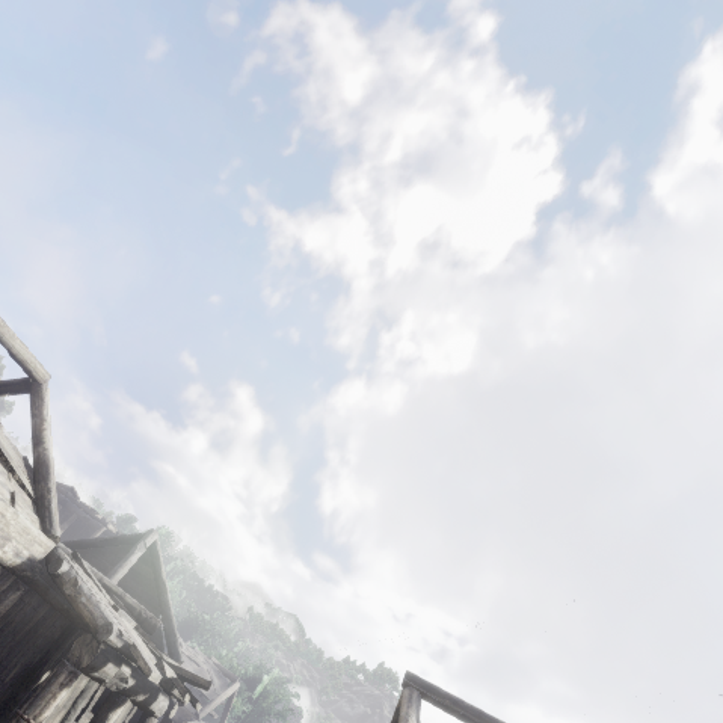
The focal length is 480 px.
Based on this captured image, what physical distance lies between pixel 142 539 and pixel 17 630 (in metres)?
9.23

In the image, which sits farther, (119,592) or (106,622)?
(119,592)

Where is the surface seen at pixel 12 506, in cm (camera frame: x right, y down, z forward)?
(-679, 284, 881)

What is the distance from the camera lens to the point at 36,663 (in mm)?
9974

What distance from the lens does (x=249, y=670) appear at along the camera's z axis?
36910 millimetres

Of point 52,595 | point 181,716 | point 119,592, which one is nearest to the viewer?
point 52,595

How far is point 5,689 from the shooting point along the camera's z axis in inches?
369

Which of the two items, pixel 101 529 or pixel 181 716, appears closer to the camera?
pixel 181 716

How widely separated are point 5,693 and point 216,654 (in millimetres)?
31677

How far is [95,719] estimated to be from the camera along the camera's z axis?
9.26m

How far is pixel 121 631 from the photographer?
8630mm

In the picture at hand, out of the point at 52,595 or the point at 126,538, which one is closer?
the point at 52,595

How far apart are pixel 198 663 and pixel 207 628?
1764 centimetres

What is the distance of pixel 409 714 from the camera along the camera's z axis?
35.4 feet

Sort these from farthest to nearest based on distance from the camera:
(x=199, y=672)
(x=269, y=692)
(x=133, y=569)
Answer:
(x=269, y=692) > (x=199, y=672) > (x=133, y=569)

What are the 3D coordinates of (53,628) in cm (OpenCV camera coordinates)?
(-698, 606, 1016)

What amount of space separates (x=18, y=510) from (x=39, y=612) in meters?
2.63

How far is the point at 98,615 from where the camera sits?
873cm

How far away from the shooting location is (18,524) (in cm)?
876

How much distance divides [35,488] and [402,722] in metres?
9.78

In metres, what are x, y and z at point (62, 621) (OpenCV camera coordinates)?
(-6.88, 5.99, 10.35)

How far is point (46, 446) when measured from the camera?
1123cm

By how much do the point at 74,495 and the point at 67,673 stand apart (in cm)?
3168
